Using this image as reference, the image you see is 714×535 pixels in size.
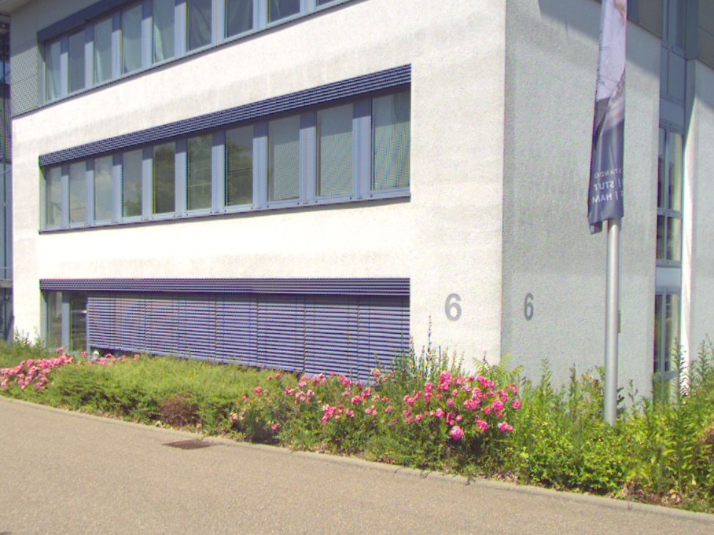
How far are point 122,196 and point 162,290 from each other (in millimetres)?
2661

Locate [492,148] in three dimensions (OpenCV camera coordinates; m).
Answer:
(1.89, -1.61, 11.48)

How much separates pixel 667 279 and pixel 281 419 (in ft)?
33.3

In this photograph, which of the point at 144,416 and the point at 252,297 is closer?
the point at 144,416

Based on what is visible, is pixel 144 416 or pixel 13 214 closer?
pixel 144 416

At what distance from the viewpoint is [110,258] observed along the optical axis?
1790 cm

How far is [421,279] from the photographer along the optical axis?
12.3 metres

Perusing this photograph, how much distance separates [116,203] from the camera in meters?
18.0

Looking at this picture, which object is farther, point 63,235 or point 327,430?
point 63,235

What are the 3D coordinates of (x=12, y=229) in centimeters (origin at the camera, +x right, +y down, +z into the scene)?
(-968, -106, 2110)

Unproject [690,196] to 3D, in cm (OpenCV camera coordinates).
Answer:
(686, -139, 1729)

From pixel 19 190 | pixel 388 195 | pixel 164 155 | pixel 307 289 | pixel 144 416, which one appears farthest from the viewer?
pixel 19 190

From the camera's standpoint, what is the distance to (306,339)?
45.8 ft

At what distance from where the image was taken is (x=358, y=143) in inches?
523

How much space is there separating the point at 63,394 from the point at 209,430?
12.1 feet

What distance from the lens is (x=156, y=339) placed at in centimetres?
1687

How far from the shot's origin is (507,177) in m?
11.4

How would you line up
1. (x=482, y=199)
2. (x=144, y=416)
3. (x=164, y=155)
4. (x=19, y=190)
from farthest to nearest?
(x=19, y=190), (x=164, y=155), (x=482, y=199), (x=144, y=416)

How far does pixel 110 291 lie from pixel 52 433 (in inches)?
361

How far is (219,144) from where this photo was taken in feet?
51.4

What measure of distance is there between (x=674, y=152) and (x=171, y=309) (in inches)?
432

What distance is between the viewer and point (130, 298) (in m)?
17.6

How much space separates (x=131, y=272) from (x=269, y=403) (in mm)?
9501
